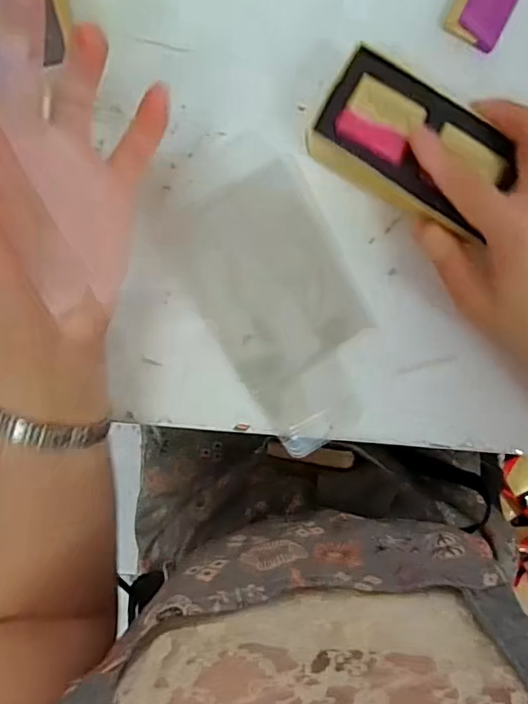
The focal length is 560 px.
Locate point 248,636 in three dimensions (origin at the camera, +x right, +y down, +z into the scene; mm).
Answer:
(-7, 128, 240)

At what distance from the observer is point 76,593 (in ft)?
1.075

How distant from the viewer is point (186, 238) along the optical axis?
14.05 inches

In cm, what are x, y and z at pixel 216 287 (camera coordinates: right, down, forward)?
(-2.9, -3.9, 36.1)

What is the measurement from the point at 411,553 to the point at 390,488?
152 mm

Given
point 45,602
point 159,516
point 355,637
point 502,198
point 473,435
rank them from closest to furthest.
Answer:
point 355,637, point 502,198, point 45,602, point 473,435, point 159,516

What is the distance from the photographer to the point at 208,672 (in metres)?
0.228

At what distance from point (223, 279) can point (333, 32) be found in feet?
0.507

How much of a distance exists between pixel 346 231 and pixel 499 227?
0.099 meters

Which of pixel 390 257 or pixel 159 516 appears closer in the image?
pixel 390 257

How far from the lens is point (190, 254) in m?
0.359

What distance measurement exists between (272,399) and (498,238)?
16.3 cm

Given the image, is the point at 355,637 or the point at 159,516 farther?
the point at 159,516

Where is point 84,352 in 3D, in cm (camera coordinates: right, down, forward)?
(-8.5, 0.1, 27.8)

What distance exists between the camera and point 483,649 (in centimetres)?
22.9

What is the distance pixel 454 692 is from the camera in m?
0.204

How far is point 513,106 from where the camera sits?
0.296m

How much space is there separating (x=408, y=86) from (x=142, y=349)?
8.32 inches

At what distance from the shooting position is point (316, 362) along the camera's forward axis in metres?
0.360

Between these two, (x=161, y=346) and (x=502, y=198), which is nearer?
(x=502, y=198)

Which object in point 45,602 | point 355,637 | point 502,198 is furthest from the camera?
point 45,602

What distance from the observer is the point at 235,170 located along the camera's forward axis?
1.156ft

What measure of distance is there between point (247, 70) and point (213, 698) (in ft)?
1.089
